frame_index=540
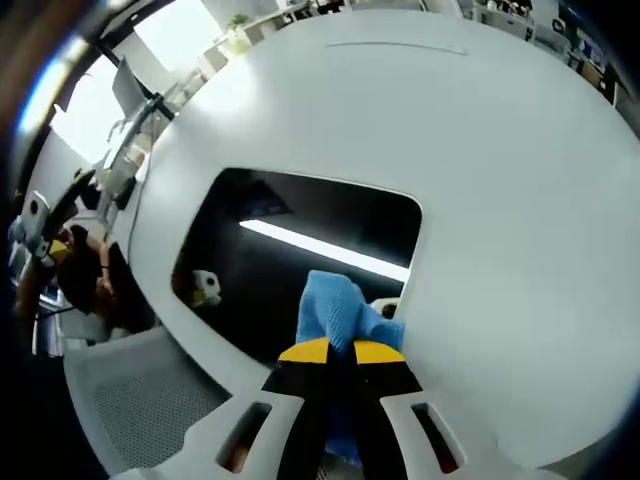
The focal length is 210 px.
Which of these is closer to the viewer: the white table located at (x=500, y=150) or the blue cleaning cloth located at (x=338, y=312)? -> The blue cleaning cloth.
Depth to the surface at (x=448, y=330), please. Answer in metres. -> 0.116 meters.
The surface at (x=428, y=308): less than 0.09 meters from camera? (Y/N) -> N.
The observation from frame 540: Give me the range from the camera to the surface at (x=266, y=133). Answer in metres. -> 0.226 meters.
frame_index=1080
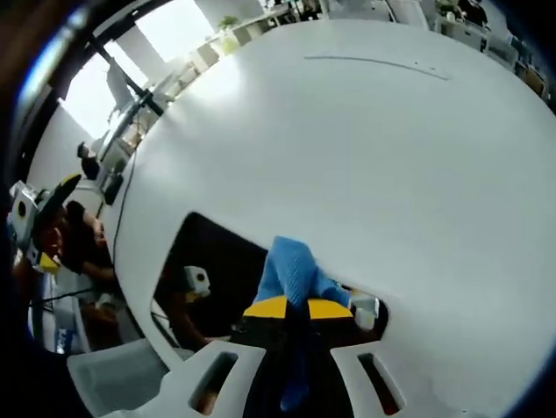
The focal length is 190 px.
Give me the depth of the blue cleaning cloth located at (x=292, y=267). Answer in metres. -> 0.111 meters.
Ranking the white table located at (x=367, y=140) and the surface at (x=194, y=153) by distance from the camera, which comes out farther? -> The surface at (x=194, y=153).
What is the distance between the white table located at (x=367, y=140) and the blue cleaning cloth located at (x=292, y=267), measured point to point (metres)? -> 0.142 meters.
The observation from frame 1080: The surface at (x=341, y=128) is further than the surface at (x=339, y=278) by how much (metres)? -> 0.055 meters.
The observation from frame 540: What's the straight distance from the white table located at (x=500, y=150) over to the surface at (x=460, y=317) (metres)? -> 0.163 meters.
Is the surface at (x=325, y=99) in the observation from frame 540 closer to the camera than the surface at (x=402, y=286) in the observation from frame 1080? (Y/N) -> N.
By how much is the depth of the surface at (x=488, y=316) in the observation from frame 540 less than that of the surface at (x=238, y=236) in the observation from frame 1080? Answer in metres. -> 0.056 meters.
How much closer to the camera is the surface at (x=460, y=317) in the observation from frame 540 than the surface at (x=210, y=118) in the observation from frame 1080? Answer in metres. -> 0.182 meters.
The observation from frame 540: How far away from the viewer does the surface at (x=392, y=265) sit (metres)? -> 0.136 meters.
